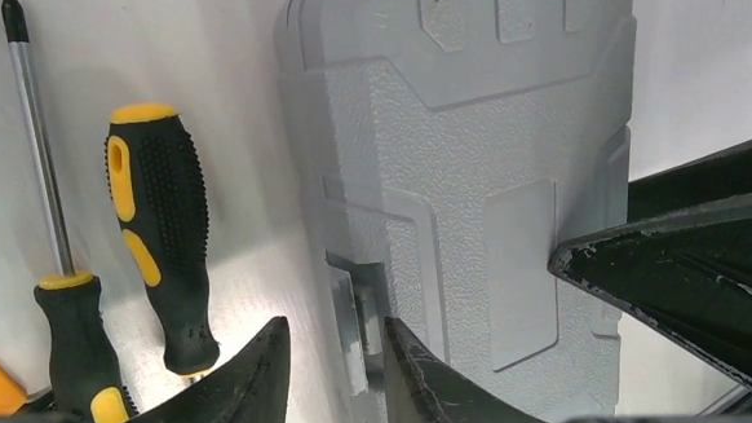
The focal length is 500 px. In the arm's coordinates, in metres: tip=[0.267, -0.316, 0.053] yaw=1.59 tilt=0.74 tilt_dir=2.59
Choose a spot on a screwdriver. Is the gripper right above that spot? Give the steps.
Screwdriver: pixel (153, 168)
Going straight down, the gripper lands at: (285, 293)
Error right in the picture ≈ -0.044 m
Error up in the picture ≈ 0.049 m
Picture right, in the arm's axes = (cos(yaw), sin(yaw)) = (cos(1.59), sin(1.59)) = (-0.019, 1.000)
Picture up, in the arm's axes = (-sin(yaw), cos(yaw)) = (-1.000, -0.019)
Move = error right × picture right + error up × picture up = -0.044 × (-0.019, 1.000) + 0.049 × (-1.000, -0.019) = (-0.048, -0.045) m
Target = tip + move = (0.267, -0.316) + (-0.048, -0.045) = (0.219, -0.361) m
Length of the move = √((-0.048)² + (-0.045)²) = 0.066 m
Lined up (within 0.02 m)? 0.066 ≥ 0.02, so no
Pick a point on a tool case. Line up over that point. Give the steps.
Tool case: pixel (458, 88)
Going straight down, the gripper lands at: (285, 293)
Error right in the picture ≈ 0.035 m
Error up in the picture ≈ 0.069 m
Picture right, in the arm's axes = (cos(yaw), sin(yaw)) = (cos(1.59), sin(1.59)) = (-0.019, 1.000)
Picture up, in the arm's axes = (-sin(yaw), cos(yaw)) = (-1.000, -0.019)
Move = error right × picture right + error up × picture up = 0.035 × (-0.019, 1.000) + 0.069 × (-1.000, -0.019) = (-0.070, 0.034) m
Target = tip + move = (0.267, -0.316) + (-0.070, 0.034) = (0.197, -0.282) m
Length of the move = √((-0.070)² + 0.034²) = 0.078 m
Lined up before the move (within 0.02 m)? 0.078 ≥ 0.02, so no
